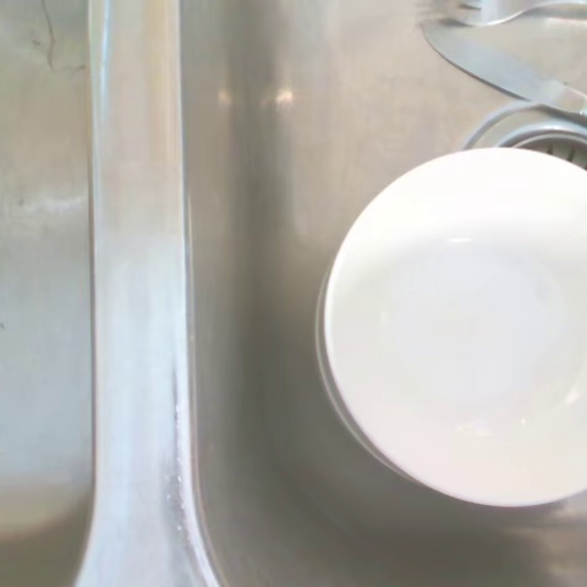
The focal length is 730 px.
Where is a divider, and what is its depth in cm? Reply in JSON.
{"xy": [137, 305], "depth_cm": 21.2}
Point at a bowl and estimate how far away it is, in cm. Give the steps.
Pixel: (504, 323)
Edges: (424, 484), (581, 169)
Apparent span = √((581 - 424)² + (484 - 169)²) = 352 px
True span ≈ 14.5 cm
Depth = focal length × true span / apparent span = 730 × 14.5 / 352 = 30.1 cm
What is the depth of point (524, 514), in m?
0.387
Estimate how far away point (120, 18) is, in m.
0.218
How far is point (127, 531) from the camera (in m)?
0.205
